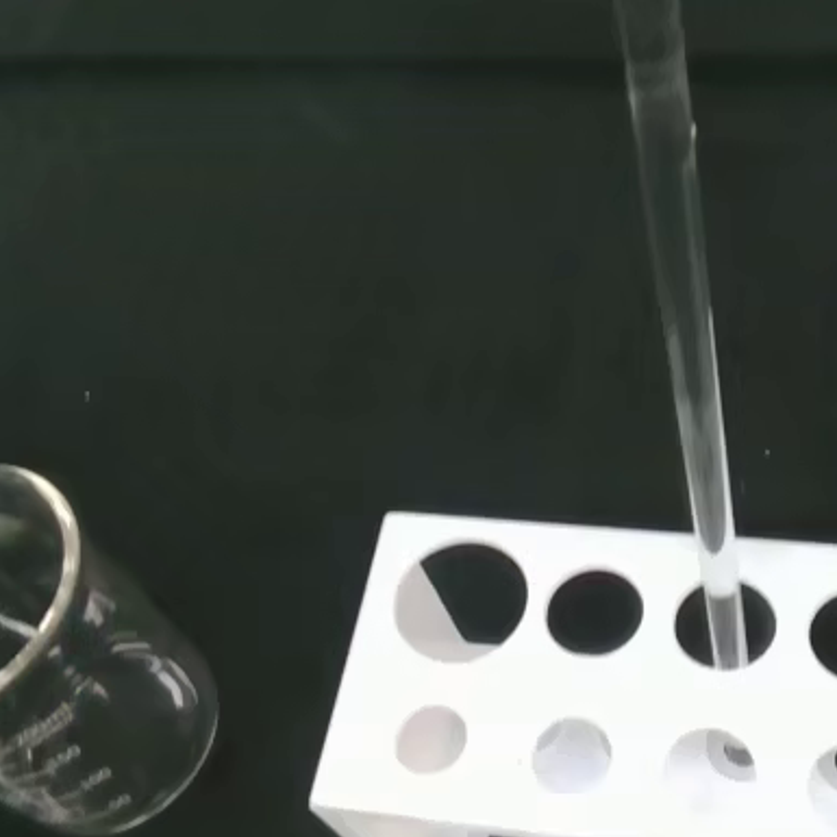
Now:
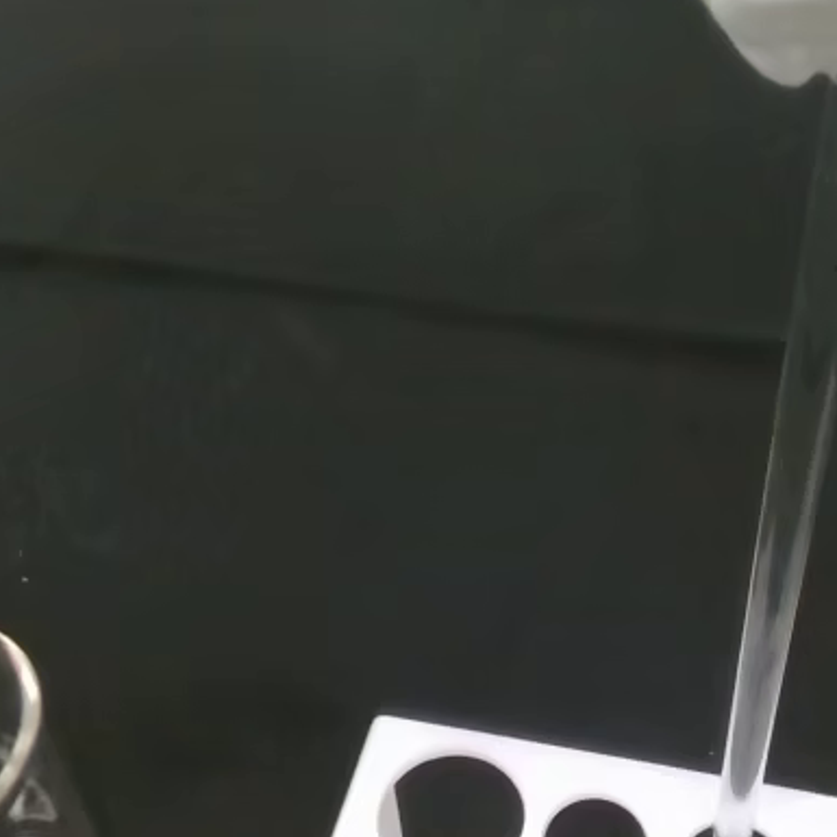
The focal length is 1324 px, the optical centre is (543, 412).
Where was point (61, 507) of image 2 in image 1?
[110, 321]
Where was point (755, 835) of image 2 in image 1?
[743, 588]
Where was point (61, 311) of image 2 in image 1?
[81, 119]
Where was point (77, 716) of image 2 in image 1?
[151, 518]
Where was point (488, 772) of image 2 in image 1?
[496, 556]
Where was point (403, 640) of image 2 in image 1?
[441, 413]
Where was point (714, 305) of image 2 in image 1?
[734, 15]
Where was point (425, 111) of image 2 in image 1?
out of view
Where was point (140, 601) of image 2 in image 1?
[193, 403]
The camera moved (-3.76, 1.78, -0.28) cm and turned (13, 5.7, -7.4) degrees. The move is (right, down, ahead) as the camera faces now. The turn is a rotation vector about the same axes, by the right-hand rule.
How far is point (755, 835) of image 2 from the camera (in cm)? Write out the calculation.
In image 1: (743, 588)
Lens distortion: small
With the camera's turn undone = (743, 588) rotated by (-13, -5.7, 7.4) degrees = (572, 923)
Shift in x = 572 - 755 = -183 px
Pixels from centre = 572 - 543 = 29 px
Depth = (focal length · move right - pixels from centre · move ahead) / shift = (1324 · (-3.76) - 29 · (-0.28)) / (-183) = (-4978.24 - (-8.12)) / (-183) = -4970.12 / (-183) = 27.2 cm
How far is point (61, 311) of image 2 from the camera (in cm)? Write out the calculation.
In image 1: (81, 119)
Lens distortion: small
With the camera's turn undone = (81, 119) rotated by (-13, -5.7, 7.4) degrees = (-33, 352)
Shift in x = -33 - 61 = -94 px
Pixels from centre = -33 - 543 = -576 px
Depth = (focal length · move right - pixels from centre · move ahead) / shift = (1324 · (-3.76) - (-576) · (-0.28)) / (-94) = (-4978.24 - 161.28) / (-94) = -5139.52 / (-94) = 54.7 cm
